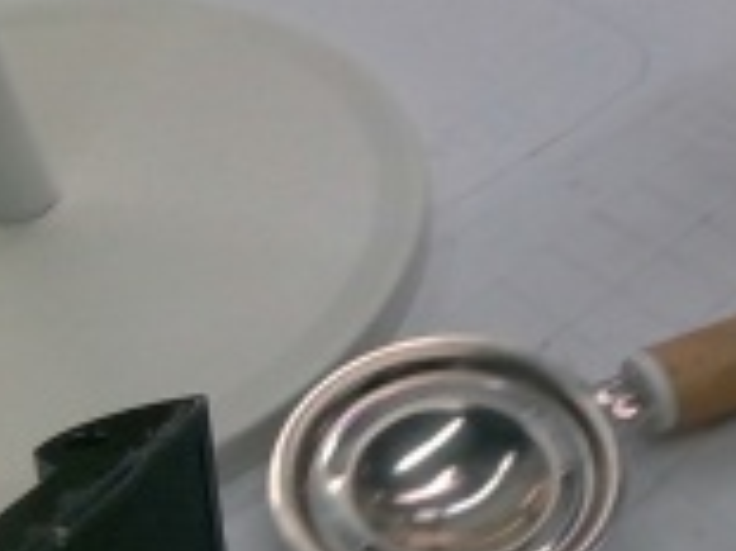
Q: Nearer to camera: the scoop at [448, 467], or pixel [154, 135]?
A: Going with the scoop at [448, 467].
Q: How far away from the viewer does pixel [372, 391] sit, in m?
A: It's about 0.234 m away.
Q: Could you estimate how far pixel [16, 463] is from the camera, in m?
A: I'd estimate 0.232 m.
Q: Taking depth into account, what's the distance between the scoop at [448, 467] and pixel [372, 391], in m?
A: Roughly 0.028 m in a straight line.
